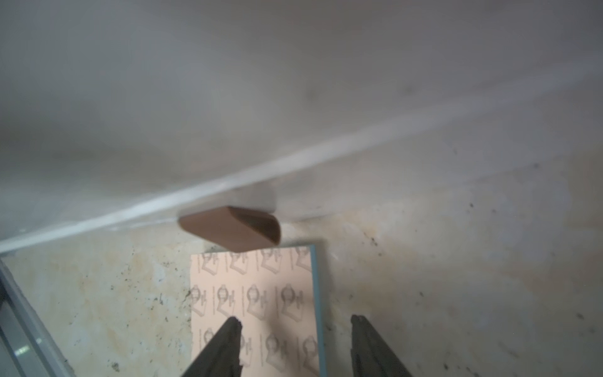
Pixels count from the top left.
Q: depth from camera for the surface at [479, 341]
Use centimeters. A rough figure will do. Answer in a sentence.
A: The estimated depth of the surface at [479, 341] from the camera is 8 centimetres.
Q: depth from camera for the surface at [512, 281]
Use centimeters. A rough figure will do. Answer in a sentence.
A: The estimated depth of the surface at [512, 281] from the camera is 8 centimetres.
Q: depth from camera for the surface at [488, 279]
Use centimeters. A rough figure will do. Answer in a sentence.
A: The estimated depth of the surface at [488, 279] from the camera is 9 centimetres.
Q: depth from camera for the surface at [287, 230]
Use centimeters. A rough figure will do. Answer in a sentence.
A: The estimated depth of the surface at [287, 230] from the camera is 12 centimetres.
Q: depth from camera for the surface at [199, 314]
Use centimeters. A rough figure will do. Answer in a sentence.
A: The estimated depth of the surface at [199, 314] from the camera is 13 centimetres.
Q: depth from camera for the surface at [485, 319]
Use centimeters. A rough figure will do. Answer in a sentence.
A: The estimated depth of the surface at [485, 319] from the camera is 8 centimetres.
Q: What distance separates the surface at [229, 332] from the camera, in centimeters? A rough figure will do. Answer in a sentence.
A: In camera coordinates, the surface at [229, 332] has a depth of 8 centimetres.
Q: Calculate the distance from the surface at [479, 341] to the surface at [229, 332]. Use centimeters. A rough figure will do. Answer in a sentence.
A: distance from the surface at [479, 341] to the surface at [229, 332] is roughly 10 centimetres
